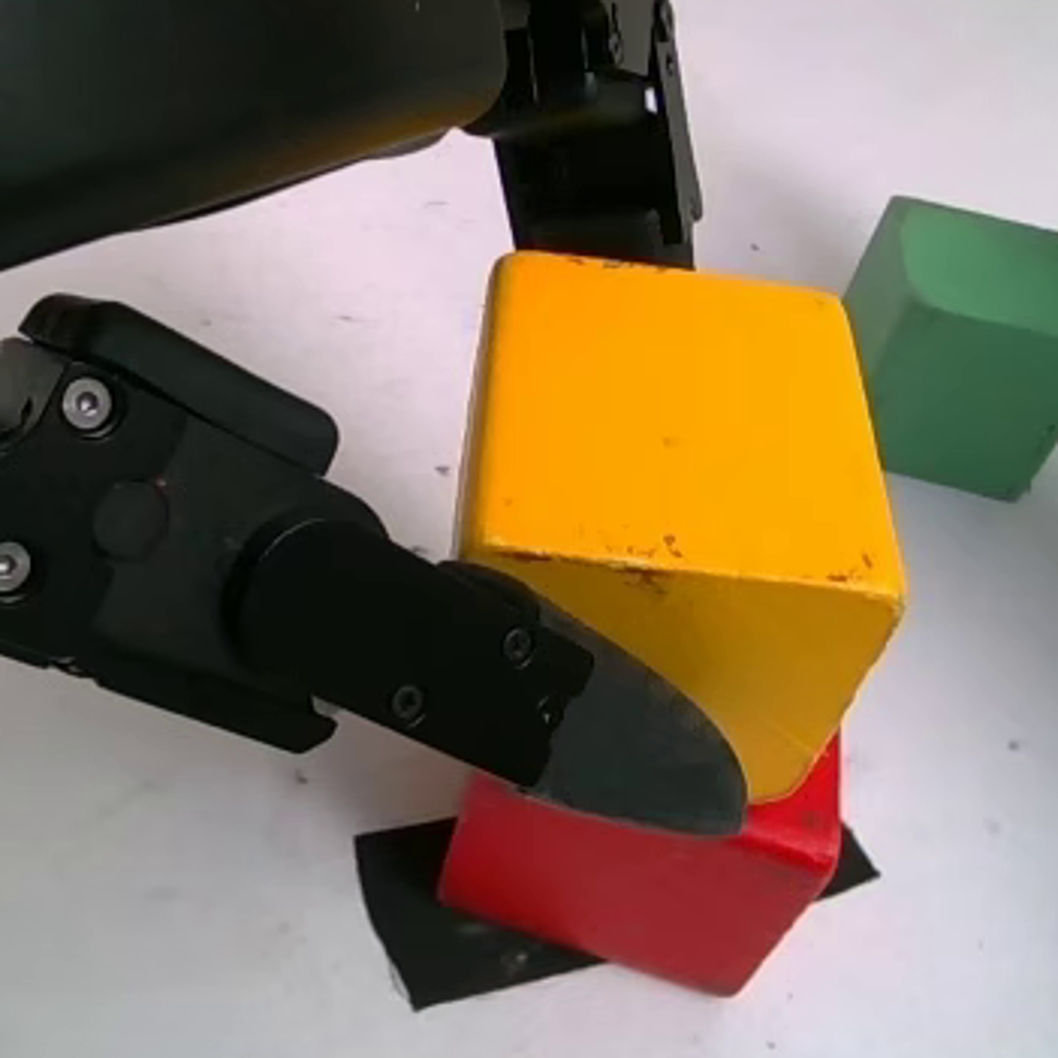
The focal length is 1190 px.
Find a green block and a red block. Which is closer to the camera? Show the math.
Green block: at (984, 324), depth ≈ 25.5 cm
Red block: at (688, 911), depth ≈ 16.9 cm
Depths: 16.9 < 25.5
Closer to the camera: red block
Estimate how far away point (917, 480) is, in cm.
28.5
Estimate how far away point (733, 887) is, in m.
0.162
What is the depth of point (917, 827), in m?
0.215
